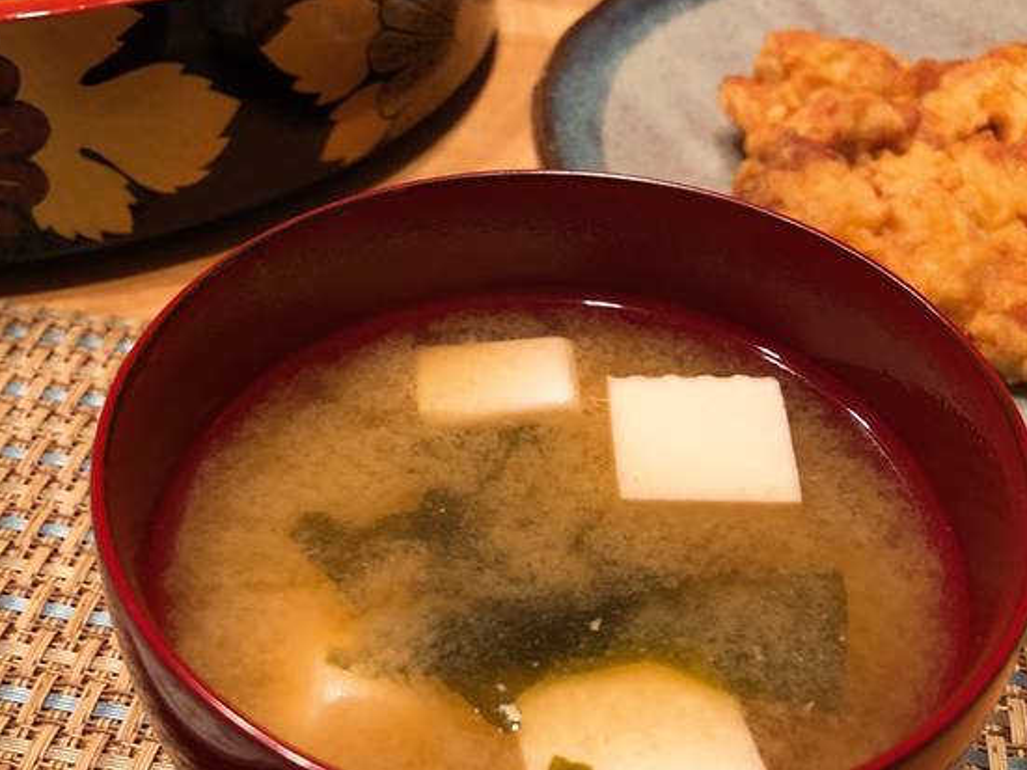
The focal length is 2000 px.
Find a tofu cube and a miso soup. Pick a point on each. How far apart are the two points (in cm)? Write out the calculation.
Tofu cube: pixel (645, 741), depth ~ 23.9 cm
Miso soup: pixel (563, 565), depth ~ 26.6 cm
Gap in the image plane ~ 2.2 cm
Depth gap = 26.6 - 23.9 = 2.7 cm
Distance = sqrt(gap in the image plane**2 + depth gap**2) = sqrt(2.2**2 + 2.7**2) = 3.5 cm
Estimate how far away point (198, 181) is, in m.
0.384
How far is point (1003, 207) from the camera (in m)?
0.368
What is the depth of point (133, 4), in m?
0.345
